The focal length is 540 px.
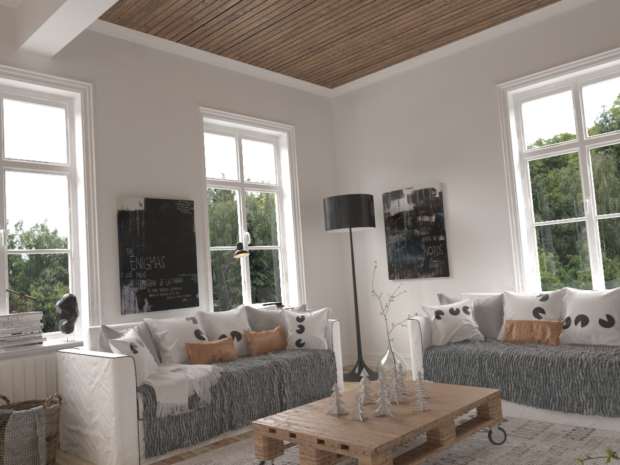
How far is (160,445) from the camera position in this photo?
3125 mm

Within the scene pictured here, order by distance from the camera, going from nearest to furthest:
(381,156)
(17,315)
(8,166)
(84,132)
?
(17,315), (8,166), (84,132), (381,156)

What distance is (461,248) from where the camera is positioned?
504 centimetres

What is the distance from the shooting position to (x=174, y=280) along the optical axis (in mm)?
4410

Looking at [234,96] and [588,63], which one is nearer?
[588,63]

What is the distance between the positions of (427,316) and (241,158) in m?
2.42

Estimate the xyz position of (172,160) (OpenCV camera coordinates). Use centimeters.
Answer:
(-117, -61, 456)

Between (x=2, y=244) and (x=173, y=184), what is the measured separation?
4.52 feet

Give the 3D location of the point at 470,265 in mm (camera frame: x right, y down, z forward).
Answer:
(1487, 305, 4968)

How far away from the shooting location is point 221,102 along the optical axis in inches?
197

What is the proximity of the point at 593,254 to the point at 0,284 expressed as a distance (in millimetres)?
4506

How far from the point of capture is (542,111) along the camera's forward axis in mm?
4728

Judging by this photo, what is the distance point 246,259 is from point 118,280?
4.67 feet

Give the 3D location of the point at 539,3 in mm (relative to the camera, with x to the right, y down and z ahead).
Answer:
(1873, -1868, 4376)

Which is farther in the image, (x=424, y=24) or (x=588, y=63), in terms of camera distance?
(x=424, y=24)

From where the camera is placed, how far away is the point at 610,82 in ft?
14.3

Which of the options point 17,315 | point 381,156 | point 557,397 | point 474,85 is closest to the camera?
point 557,397

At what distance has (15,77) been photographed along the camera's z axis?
12.3 ft

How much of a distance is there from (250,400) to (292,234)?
227cm

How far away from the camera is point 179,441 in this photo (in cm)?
321

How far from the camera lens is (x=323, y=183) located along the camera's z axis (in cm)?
592

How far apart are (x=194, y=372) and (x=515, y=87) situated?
3576 mm
